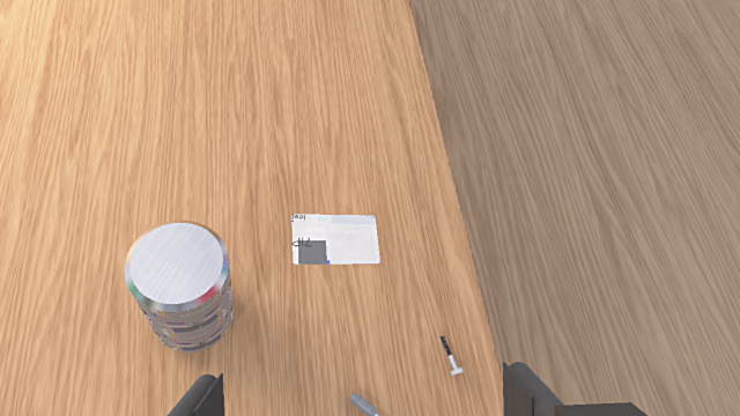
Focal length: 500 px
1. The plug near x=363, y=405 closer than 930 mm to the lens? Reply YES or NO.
YES
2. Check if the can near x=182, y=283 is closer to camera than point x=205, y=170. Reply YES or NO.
YES
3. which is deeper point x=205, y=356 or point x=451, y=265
My answer is point x=451, y=265.
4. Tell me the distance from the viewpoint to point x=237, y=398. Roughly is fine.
Roughly 410 mm.
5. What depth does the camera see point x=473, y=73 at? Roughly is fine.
The depth is 1638 mm.
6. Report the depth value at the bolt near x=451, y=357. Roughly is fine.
457 mm.
